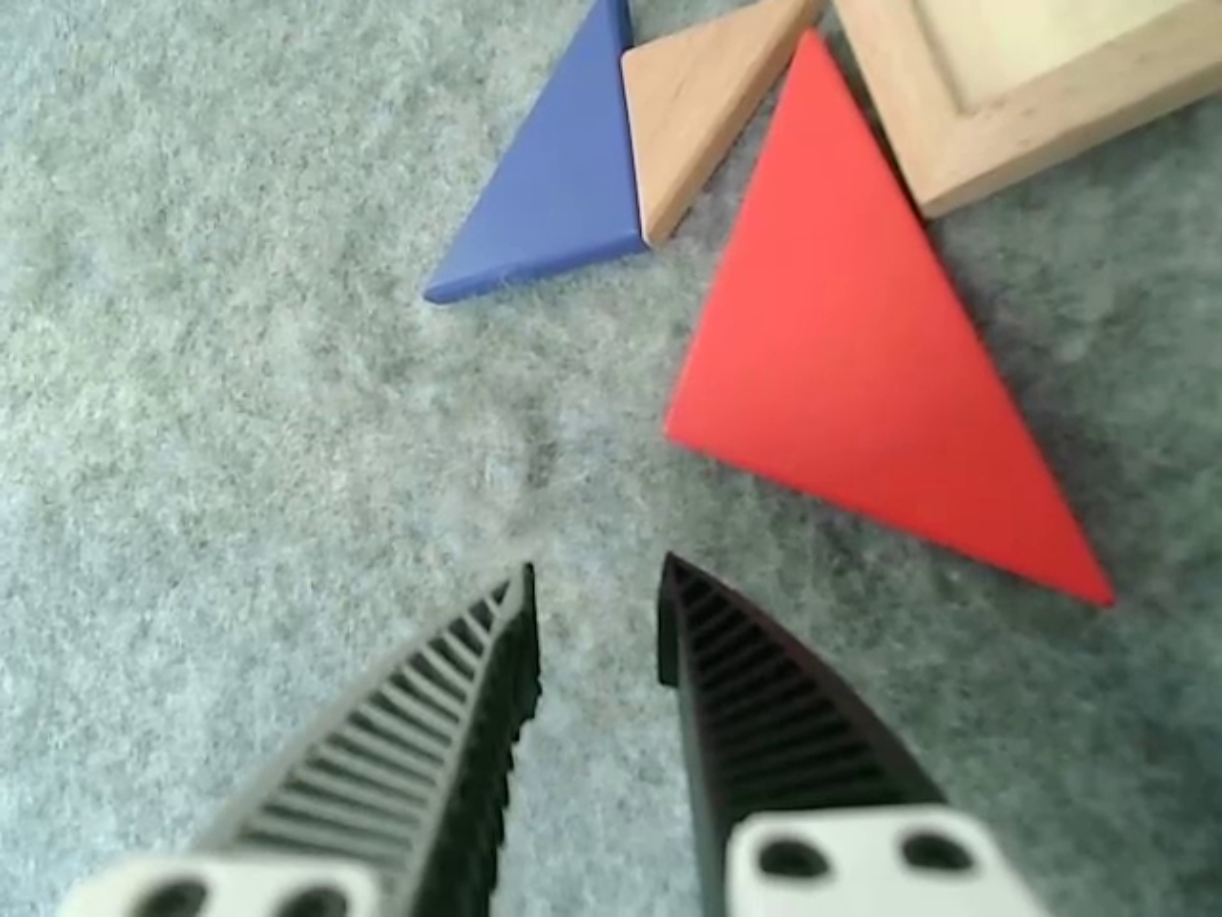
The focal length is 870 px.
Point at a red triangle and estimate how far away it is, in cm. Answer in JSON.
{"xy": [837, 377], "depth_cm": 11.7}
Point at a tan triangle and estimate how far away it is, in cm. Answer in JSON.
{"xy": [697, 81], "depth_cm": 12.8}
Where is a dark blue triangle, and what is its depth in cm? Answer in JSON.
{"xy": [558, 211], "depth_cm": 13.5}
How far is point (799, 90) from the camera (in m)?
0.121
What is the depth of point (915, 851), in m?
0.073
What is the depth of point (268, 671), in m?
0.161
